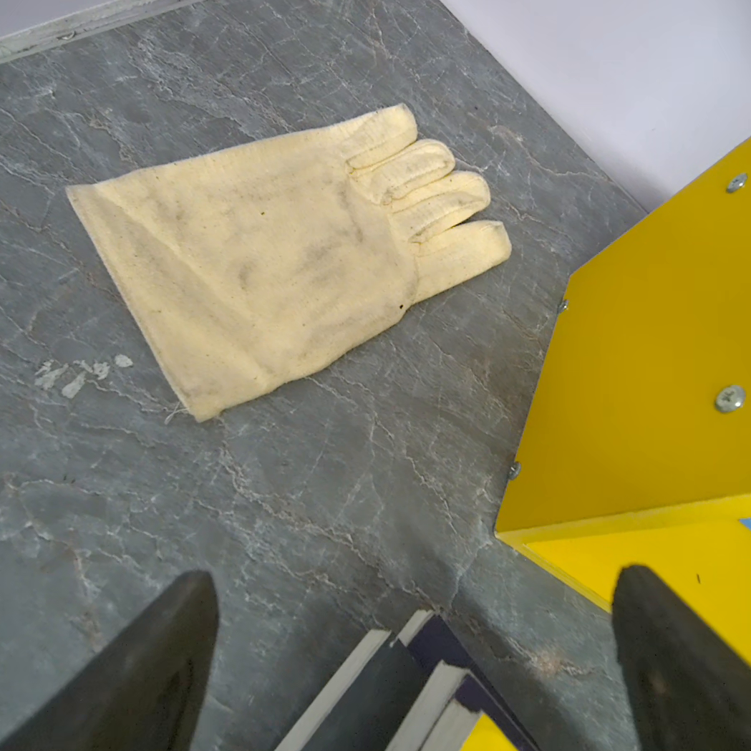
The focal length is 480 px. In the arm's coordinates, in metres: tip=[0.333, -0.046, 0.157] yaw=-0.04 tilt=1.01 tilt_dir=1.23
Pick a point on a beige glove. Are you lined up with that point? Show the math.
Beige glove: pixel (275, 245)
Spot straight below the gripper: (255, 600)
Offset right in the image ≈ -0.012 m (measured parallel to the ground, though from here the point appears right of the landing spot)
Offset up in the image ≈ 0.168 m
Image right, in the arm's axes = (cos(yaw), sin(yaw)) = (cos(-0.04), sin(-0.04)) = (0.999, -0.040)
Image up, in the arm's axes = (-sin(yaw), cos(yaw)) = (0.040, 0.999)
Move = offset right × image right + offset up × image up = -0.012 × (0.999, -0.040) + 0.168 × (0.040, 0.999) = (-0.005, 0.168) m
New position = tip + move = (0.333, -0.046) + (-0.005, 0.168) = (0.328, 0.122) m
Distance to move = √((-0.005)² + 0.168²) = 0.168 m
Lined up (within 0.02 m)? 0.168 ≥ 0.02, so no
